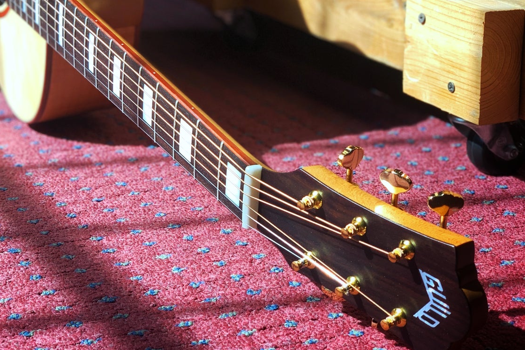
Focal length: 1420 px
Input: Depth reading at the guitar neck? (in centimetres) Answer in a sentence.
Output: Seen from the camera, the guitar neck lies at a depth of 118 cm.
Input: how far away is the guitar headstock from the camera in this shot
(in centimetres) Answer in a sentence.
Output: From the viewpoint of this photo, the guitar headstock is 96 cm away.
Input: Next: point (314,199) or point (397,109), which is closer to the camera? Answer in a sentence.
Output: When point (314,199) and point (397,109) are compared by distance to the camera, the closer is point (314,199).
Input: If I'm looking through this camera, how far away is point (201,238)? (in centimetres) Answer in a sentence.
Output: Along the camera's viewing axis, point (201,238) is 123 cm out.
